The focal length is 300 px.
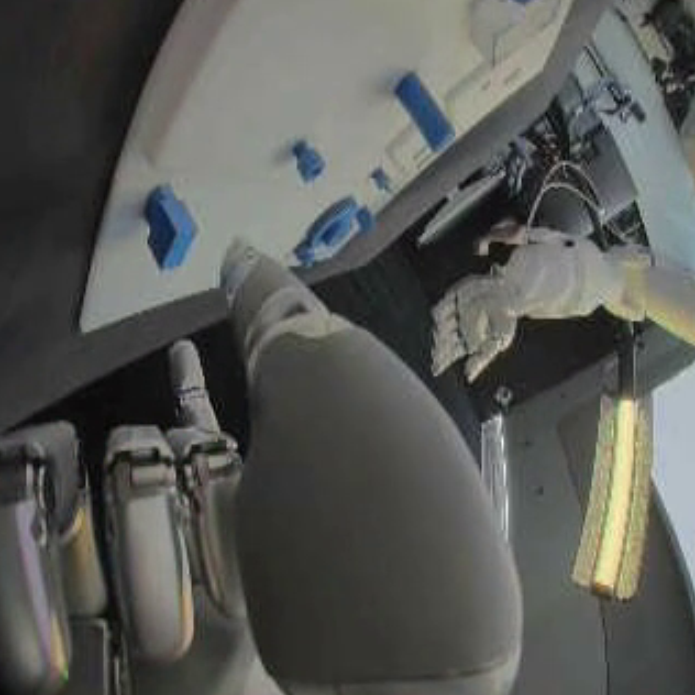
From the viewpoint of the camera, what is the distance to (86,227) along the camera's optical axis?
0.309 feet

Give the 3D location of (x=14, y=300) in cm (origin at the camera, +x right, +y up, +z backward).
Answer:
(-14.7, 2.5, -7.8)

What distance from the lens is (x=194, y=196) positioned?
13.3 cm

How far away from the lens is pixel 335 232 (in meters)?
0.305

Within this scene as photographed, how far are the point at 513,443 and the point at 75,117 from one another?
9.537ft

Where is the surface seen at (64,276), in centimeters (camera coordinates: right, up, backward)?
(-13.4, 3.4, -10.0)

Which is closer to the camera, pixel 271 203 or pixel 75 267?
pixel 75 267

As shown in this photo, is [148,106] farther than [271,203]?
No

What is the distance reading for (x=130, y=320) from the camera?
18.4cm

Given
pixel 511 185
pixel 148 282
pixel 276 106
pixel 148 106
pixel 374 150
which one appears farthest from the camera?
pixel 511 185

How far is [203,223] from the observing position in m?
0.158

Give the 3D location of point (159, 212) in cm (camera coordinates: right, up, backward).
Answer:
(-7.7, 5.0, -10.6)

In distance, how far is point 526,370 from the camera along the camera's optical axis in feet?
9.011

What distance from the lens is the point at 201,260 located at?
0.636 feet

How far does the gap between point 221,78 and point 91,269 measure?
10.0 centimetres

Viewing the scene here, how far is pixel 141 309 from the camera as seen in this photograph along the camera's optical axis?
0.181 meters

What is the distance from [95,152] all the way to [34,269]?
54 mm

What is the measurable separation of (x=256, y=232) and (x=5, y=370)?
19.5 cm

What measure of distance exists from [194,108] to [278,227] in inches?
6.53

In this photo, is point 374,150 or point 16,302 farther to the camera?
point 374,150

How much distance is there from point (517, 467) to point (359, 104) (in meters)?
2.560

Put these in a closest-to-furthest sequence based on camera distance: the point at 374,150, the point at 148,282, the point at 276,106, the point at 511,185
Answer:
1. the point at 276,106
2. the point at 148,282
3. the point at 374,150
4. the point at 511,185

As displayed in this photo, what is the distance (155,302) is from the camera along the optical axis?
7.47 inches
